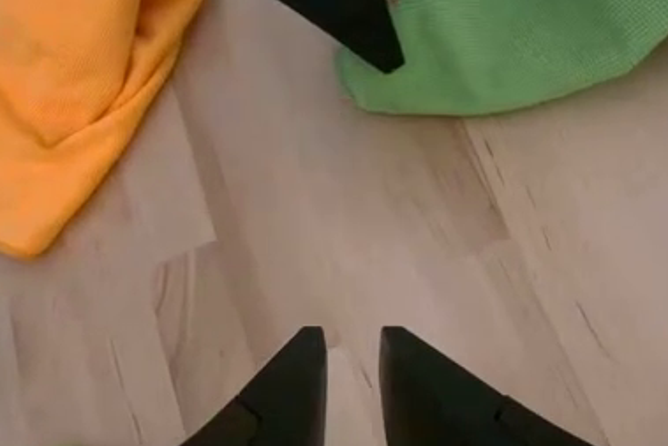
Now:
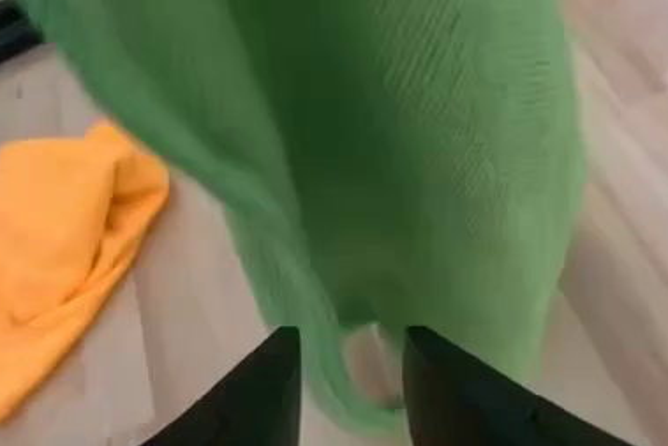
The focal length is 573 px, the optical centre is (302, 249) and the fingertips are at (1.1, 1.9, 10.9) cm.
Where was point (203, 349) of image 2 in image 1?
[266, 158]
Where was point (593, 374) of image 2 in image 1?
out of view
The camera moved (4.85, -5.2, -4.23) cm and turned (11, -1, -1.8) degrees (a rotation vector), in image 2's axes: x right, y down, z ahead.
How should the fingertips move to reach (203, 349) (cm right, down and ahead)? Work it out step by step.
Same point in image 1: (266, 158)
Lens distortion: small
Without the rotation = (266, 158) rotated by (-11, 1, 1.8) degrees = (278, 268)
Parallax in y = 268 − 349 = -81 px
Pixels from centre = 268 − 249 = 19 px
Depth = (focal length × move down − pixels from centre × move ahead) / parallax = (573 × (-5.2) − 19 × (-4.23)) / (-81) = (-2979.6 − (-80.37)) / (-81) = -2899.23 / (-81) = 35.8 cm
Right of the camera = (x − centre x) × depth / focal length = (203 − 302) × 35.8 / 573 = -6.2 cm
Down from the camera = (y − centre y) × depth / focal length = (349 − 249) × 35.8 / 573 = 6.2 cm
Offset = (right, down, depth) − fingertips = (-6.2, 6.2, 35.8) − (1.1, 1.9, 10.9) = (-7.3, 4.3, 24.9) cm
Would closing now pinch that exact spot? no
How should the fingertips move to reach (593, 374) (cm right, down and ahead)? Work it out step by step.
Same point in image 1: out of view, so can't triangulate
Estimated depth ≈ 29.3 cm
Right of the camera ≈ 15.0 cm
Down from the camera ≈ 6.5 cm
Offset = (right, down, depth) − fingertips = (15.0, 6.5, 29.3) − (1.1, 1.9, 10.9) = (13.9, 4.6, 18.4) cm
Would closing now pinch that exact spot? no
